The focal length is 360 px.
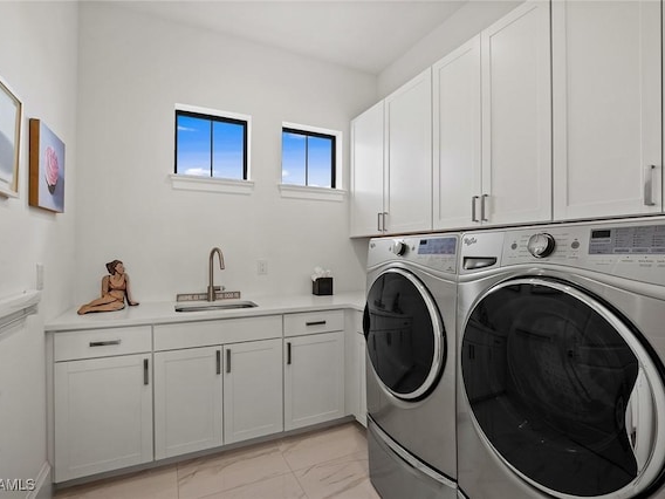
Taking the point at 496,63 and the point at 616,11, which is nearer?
the point at 616,11

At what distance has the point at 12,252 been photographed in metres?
1.34

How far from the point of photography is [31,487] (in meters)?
1.49

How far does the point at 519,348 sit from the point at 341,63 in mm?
2764

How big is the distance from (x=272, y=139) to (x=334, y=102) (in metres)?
0.68

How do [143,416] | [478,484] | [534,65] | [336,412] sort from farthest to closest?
[336,412] > [143,416] > [534,65] > [478,484]

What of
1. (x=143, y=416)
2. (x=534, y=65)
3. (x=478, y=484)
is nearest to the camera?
(x=478, y=484)

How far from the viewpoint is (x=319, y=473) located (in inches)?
77.8

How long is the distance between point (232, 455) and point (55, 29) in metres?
2.48

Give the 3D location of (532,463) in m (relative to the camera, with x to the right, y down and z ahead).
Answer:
(0.60, 0.64, 1.11)

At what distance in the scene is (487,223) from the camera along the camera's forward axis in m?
1.84

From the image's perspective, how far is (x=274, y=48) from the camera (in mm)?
2861

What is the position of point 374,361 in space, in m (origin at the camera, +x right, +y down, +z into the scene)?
(0.21, 0.57, 1.85)

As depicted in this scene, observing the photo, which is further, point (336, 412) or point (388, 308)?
point (336, 412)

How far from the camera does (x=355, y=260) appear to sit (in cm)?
319

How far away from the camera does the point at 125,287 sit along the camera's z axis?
2.23 m

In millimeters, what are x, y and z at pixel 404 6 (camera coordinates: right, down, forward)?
(469, -1586, 2386)

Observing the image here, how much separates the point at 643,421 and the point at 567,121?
1127mm

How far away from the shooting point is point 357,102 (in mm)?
3213

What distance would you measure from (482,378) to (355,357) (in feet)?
4.00

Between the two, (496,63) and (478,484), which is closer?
(478,484)

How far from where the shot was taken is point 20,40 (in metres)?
1.40

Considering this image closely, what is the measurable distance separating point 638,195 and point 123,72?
285 cm
